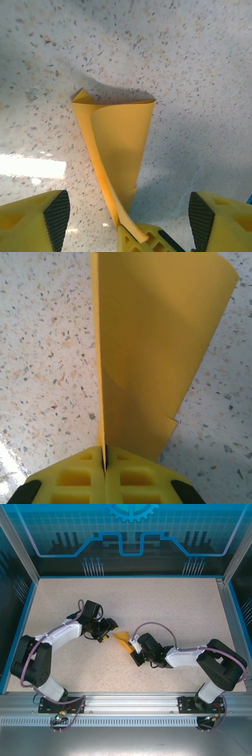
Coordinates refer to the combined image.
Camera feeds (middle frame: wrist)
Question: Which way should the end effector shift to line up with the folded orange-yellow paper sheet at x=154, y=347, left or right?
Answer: right

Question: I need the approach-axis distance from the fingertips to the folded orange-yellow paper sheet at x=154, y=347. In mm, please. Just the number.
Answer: 50

